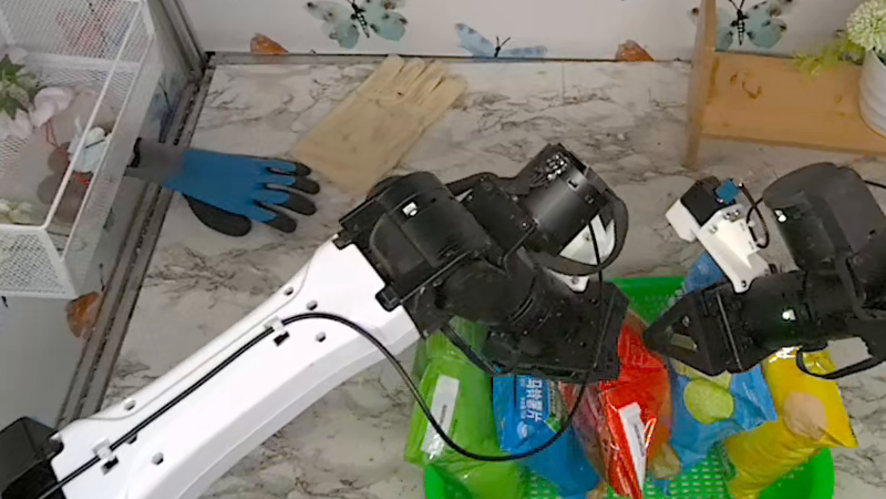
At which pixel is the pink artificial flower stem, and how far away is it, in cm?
(4, 93), 75.4 cm
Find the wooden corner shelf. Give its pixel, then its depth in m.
(737, 94), 1.094 m
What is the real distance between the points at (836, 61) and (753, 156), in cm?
18.3
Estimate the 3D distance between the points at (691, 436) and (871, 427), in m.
0.248
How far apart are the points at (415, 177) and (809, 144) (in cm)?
72.7
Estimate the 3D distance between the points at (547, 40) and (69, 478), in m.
0.919
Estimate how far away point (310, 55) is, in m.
1.267
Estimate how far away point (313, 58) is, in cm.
126.1
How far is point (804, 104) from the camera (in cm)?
109.1
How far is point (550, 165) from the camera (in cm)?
51.8
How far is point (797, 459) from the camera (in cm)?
76.1
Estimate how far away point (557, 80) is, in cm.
121.3
